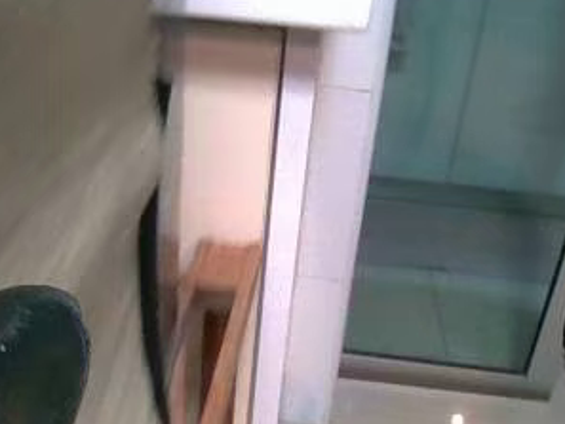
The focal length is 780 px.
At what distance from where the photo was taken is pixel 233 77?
424 millimetres

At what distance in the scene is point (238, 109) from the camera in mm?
433

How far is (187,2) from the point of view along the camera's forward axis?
394 mm

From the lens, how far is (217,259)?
46.2 cm

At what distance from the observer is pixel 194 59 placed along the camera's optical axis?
1.368 feet

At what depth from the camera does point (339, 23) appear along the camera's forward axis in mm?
393

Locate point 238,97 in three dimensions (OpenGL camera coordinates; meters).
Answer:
(-0.024, 0.062, -0.430)

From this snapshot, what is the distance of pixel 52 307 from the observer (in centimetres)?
8.8

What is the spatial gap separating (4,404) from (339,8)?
13.52 inches

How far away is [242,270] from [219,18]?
14.4 cm

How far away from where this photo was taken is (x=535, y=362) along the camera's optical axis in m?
1.249

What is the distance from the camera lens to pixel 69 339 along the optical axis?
92 millimetres

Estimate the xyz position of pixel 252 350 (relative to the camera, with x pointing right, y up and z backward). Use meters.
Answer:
(-0.020, -0.092, -0.506)

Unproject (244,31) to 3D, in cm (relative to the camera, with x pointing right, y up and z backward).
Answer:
(-2.0, 9.4, -41.0)
